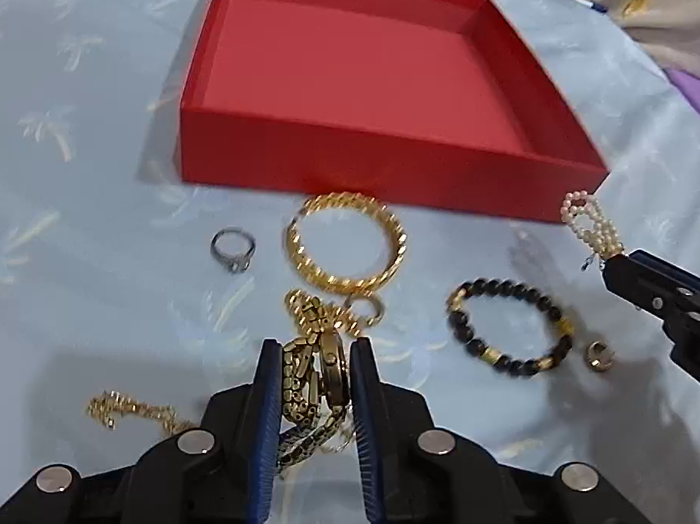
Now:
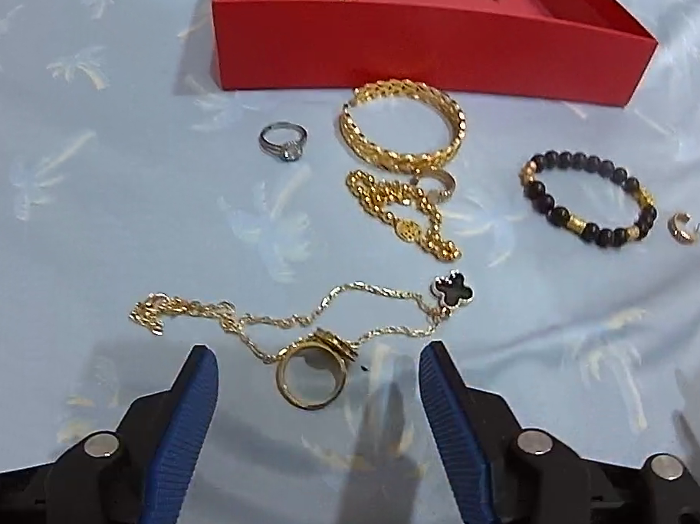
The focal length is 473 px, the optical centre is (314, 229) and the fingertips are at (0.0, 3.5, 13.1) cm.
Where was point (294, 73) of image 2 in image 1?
[252, 175]
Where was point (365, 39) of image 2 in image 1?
[321, 154]
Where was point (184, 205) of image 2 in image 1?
[138, 306]
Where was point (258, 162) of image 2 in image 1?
[208, 269]
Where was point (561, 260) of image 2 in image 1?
[471, 389]
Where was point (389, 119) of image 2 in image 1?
[334, 233]
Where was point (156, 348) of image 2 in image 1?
[108, 439]
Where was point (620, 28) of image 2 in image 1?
[571, 157]
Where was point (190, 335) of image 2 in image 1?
[138, 434]
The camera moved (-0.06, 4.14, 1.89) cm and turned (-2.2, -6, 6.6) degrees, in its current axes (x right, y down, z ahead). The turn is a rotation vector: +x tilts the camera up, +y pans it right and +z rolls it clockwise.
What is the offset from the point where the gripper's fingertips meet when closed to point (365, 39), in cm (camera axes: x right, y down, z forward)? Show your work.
Match in image 1: (321, 154)
Lens distortion: too large to triangulate
Depth by eye ≈ 20.2 cm
Right of the camera ≈ 2.3 cm
Down from the camera ≈ -8.6 cm
From the fingertips = (right, down, depth) - fingertips = (2.3, -8.6, 20.2) - (0.0, 3.5, 13.1) = (2.3, -12.1, 7.1) cm
Is that point where the fingertips would close? no
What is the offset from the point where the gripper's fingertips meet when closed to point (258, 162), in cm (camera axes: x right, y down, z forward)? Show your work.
Match in image 1: (208, 269)
Lens distortion: small
Corrected for the turn = (208, 269) rotated by (2.2, 6, -6.6) degrees = (263, 259)
Shift in y = 259 - 162 = 97 px
Pixels from centre = 259 - 229 = 30 px
Depth = (focal length * move down - pixels from centre * move ahead) / shift = (473 * 4.14 - 30 * 1.89) / 97 = (1958.22 - 56.7) / 97 = 1901.52 / 97 = 19.6 cm
Right of the camera = (x - centre x) * depth / focal length = (258 - 314) * 19.6 / 473 = -2.3 cm
Down from the camera = (y - centre y) * depth / focal length = (162 - 229) * 19.6 / 473 = -2.8 cm
From the fingertips = (right, down, depth) - fingertips = (-2.3, -2.8, 19.6) - (0.0, 3.5, 13.1) = (-2.3, -6.3, 6.5) cm
Is that point where the fingertips would close? no
